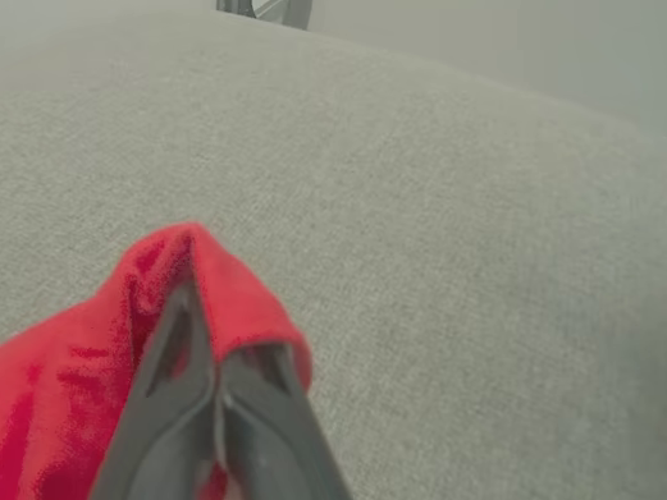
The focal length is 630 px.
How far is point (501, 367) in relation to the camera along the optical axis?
231mm

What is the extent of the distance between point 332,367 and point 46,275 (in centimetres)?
10.9

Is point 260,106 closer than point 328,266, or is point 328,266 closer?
point 328,266

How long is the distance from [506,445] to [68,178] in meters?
0.206

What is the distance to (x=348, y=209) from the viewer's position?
0.287 meters

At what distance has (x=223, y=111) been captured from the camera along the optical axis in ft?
1.126

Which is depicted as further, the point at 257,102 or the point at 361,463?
the point at 257,102

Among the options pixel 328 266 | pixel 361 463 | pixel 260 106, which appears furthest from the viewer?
pixel 260 106

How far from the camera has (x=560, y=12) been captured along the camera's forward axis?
989 mm

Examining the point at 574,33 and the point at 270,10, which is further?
the point at 270,10

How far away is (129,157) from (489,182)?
17.7 centimetres

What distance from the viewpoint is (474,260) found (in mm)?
276

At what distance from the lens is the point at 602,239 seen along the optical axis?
310mm

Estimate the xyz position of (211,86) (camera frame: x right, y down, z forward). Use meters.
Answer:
(-0.072, -0.098, 0.370)

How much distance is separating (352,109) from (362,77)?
53mm

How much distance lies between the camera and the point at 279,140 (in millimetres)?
328

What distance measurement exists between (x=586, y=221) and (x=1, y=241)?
26.2 cm

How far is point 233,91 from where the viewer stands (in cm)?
36.8

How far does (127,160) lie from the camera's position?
0.949 ft

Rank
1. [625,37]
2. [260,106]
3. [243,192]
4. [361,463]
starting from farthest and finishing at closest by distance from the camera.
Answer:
[625,37] > [260,106] > [243,192] > [361,463]

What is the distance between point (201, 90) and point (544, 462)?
0.265 metres

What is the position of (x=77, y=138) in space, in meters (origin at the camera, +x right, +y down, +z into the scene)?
(-0.127, -0.056, 0.300)

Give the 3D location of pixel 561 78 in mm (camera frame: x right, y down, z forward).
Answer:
(348, -265, 1036)
